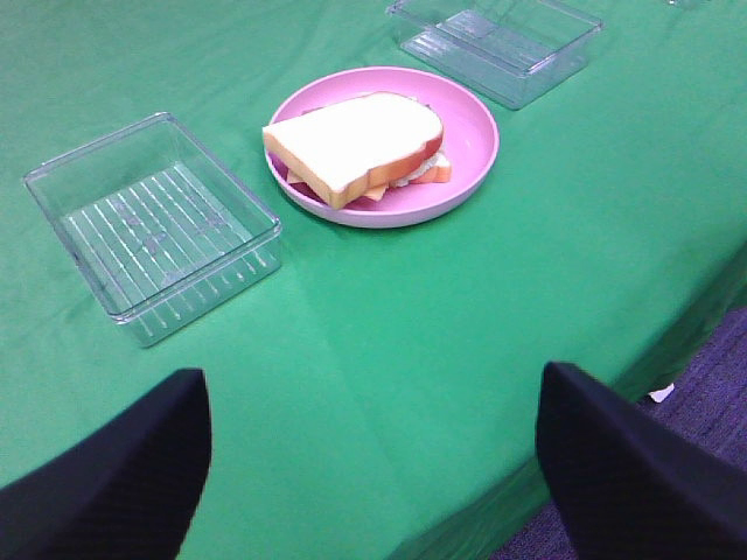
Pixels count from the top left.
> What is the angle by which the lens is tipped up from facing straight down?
~38°
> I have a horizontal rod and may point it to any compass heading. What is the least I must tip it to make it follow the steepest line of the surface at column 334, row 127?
~6°
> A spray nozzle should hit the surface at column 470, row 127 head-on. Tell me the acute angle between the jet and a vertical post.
~36°
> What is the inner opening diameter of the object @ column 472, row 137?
~7.7 in
